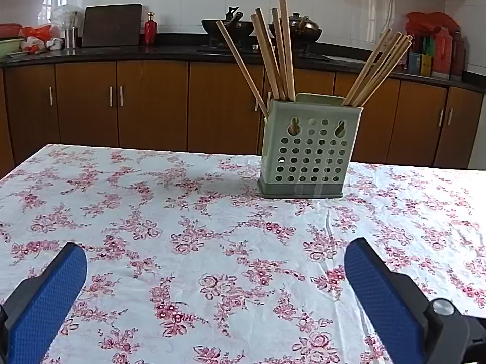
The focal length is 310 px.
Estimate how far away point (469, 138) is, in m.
1.56
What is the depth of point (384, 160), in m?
1.63
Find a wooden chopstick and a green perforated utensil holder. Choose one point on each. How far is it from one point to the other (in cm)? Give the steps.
Wooden chopstick: pixel (257, 20), depth ≈ 31.1 cm
Green perforated utensil holder: pixel (311, 134), depth ≈ 40.0 cm
Gap in the image plane ≈ 14.3 cm
Depth gap = 40.0 - 31.1 = 8.9 cm
Straight-line distance = sqrt(gap in the image plane^2 + depth gap^2) = sqrt(14.3^2 + 8.9^2) = 16.8 cm
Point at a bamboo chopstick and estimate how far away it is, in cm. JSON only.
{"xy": [285, 68], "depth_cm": 33.8}
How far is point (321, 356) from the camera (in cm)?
19.3
